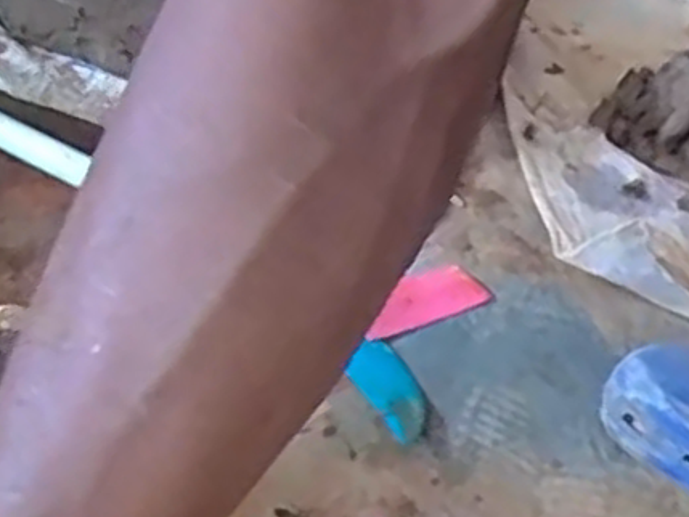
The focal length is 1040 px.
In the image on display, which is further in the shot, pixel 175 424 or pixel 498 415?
pixel 498 415

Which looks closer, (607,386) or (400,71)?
(400,71)

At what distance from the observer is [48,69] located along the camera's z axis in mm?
893

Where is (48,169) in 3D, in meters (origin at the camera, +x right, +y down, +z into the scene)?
(-0.232, -0.070, 0.792)

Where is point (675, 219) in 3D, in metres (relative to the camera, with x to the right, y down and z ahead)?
(0.261, -0.033, 0.870)

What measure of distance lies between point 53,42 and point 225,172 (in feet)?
2.451

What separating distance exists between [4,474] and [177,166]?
0.266 ft

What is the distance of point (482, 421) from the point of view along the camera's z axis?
67.4cm

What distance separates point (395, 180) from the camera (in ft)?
0.808

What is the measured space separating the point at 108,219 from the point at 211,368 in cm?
4.3

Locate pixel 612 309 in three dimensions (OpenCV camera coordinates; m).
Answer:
(0.191, 0.035, 0.784)

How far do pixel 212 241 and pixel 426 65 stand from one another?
0.210 ft

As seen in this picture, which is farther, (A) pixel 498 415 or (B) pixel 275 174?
(A) pixel 498 415

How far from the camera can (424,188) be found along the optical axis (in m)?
0.254

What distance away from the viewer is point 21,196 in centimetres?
76.1

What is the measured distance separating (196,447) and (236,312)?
33 millimetres

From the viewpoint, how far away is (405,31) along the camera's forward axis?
23.9 cm

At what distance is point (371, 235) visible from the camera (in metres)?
0.248

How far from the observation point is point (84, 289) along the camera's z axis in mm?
237

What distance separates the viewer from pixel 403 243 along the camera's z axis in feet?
0.842

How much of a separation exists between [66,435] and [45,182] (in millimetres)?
581
